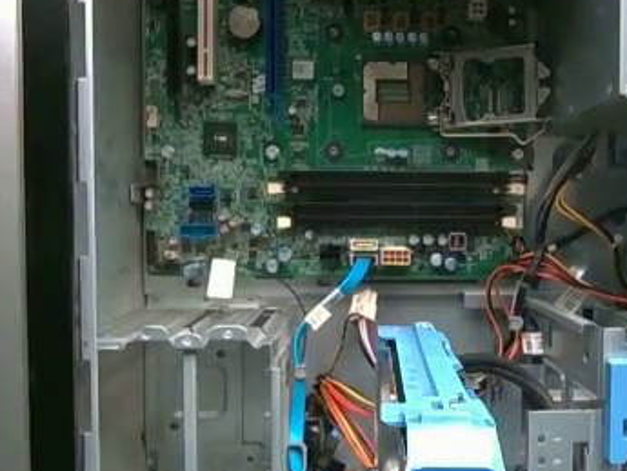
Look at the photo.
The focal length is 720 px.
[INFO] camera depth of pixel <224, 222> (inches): 18.1
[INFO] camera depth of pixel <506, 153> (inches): 17.9
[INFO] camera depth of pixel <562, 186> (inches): 17.1
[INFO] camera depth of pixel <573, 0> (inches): 15.0
